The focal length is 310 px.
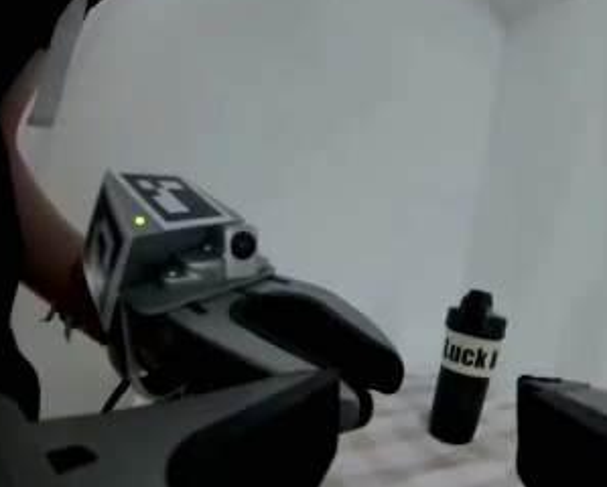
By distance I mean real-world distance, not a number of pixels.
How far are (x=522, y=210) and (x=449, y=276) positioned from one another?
25.4 centimetres

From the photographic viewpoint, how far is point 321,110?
61.8 cm

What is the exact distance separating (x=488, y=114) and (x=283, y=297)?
836 millimetres

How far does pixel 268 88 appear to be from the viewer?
59.2 cm

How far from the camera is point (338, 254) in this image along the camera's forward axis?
2.111 feet

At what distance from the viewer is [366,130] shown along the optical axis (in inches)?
25.26

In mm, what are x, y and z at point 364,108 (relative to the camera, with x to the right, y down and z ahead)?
(120, -299, 638)

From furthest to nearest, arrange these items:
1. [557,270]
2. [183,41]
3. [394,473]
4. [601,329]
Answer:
[183,41], [557,270], [601,329], [394,473]

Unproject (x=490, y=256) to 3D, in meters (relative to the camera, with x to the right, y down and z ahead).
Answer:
(0.440, 0.037, 0.640)

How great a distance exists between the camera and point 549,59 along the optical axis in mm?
540

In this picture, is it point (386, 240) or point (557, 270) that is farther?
point (386, 240)

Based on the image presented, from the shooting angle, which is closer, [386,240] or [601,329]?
[601,329]

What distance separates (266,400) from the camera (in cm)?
7.3

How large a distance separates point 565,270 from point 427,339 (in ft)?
1.243

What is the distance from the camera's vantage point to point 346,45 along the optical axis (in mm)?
618

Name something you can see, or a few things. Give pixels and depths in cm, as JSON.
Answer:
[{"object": "shaker bottle", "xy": [465, 364], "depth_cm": 34.0}]

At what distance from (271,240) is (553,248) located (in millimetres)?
570

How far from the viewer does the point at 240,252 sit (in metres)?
0.207
